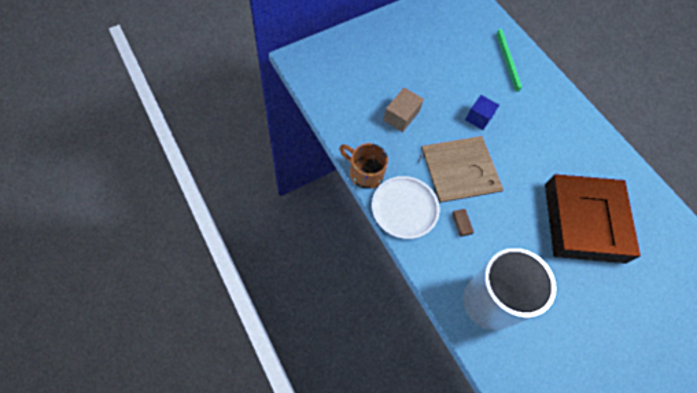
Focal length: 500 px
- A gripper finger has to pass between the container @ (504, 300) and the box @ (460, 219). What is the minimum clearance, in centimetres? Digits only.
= 8.1
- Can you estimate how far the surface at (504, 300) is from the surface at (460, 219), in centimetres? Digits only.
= 17.0
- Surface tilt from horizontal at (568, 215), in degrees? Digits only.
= 0
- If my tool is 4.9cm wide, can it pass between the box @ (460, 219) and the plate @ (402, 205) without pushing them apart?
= nope
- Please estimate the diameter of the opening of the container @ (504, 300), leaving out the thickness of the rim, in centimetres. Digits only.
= 10.1
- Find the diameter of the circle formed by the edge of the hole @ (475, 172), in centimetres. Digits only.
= 3.3
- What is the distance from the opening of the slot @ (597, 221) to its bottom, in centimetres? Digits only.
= 0.8
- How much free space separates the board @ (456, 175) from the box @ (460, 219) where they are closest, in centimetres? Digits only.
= 2.7
